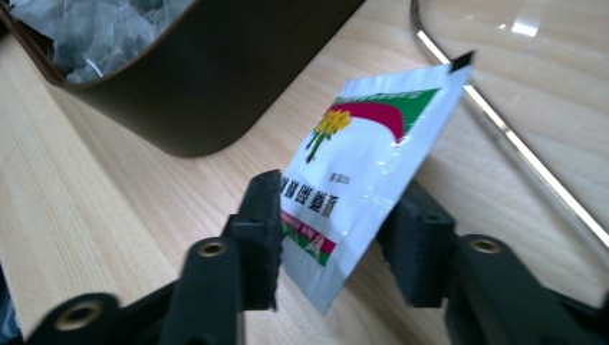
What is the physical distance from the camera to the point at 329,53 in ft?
0.534

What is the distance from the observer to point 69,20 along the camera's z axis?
0.152m

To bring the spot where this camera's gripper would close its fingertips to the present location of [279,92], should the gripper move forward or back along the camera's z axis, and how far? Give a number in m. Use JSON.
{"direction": "forward", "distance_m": 0.048}

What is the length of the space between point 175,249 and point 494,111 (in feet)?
0.496

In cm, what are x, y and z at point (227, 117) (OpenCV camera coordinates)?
(-3.6, -2.6, 14.6)

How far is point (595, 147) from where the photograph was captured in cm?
10.6

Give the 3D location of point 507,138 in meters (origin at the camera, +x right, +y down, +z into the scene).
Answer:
(0.077, -0.013, 0.117)

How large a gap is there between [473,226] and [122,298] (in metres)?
0.156

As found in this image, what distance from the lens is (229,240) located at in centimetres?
6.9

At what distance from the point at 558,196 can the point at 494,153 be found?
24 mm

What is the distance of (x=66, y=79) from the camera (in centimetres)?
13.3

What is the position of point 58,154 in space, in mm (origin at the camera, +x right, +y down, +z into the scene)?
(-167, -12, 210)

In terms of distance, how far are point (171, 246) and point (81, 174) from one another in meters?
0.094

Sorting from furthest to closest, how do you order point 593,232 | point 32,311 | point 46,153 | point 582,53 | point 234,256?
1. point 46,153
2. point 32,311
3. point 582,53
4. point 593,232
5. point 234,256

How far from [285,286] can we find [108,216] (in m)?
0.114

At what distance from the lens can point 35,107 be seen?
246 mm

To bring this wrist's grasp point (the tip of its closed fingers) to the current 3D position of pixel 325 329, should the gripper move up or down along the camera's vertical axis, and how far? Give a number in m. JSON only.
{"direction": "down", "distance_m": 0.050}

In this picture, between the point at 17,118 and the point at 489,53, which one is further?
the point at 17,118

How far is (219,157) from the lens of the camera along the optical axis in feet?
0.527

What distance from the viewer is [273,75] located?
150mm

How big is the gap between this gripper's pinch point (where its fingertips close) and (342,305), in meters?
0.042

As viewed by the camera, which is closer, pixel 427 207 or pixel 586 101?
pixel 427 207

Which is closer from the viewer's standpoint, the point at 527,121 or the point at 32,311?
the point at 527,121

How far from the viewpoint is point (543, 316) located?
0.049 m

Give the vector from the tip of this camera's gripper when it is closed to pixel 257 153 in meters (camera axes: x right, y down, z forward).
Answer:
(-0.031, -0.016, 0.041)

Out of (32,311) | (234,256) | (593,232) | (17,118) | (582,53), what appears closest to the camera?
(234,256)

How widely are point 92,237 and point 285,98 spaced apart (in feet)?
0.424
